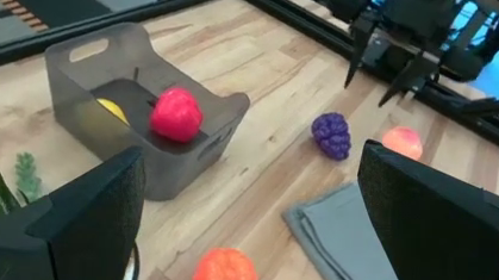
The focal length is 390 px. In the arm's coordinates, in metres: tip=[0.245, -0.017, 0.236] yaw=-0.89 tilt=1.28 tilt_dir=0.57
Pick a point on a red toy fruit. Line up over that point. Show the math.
Red toy fruit: at (178, 114)
Going straight down, the gripper lands: below the image
Gap right in the image ≈ 0.015 m
Gap up in the image ≈ 0.249 m
Image right, in the arm's axes = (cos(yaw), sin(yaw)) = (cos(-0.89), sin(-0.89)) = (0.629, -0.777)
Image up, in the arm's axes = (-sin(yaw), cos(yaw)) = (0.777, 0.629)
Move = gap right · image right + gap up · image up = 0.015 · (0.629, -0.777) + 0.249 · (0.777, 0.629) = (0.203, 0.145) m
Goal = tip + move = (0.245, -0.017) + (0.203, 0.145) = (0.448, 0.128) m
Length of the move = √(0.203² + 0.145²) = 0.249 m
Lined up already (within 0.02 m)? 0.249 ≥ 0.02, so no
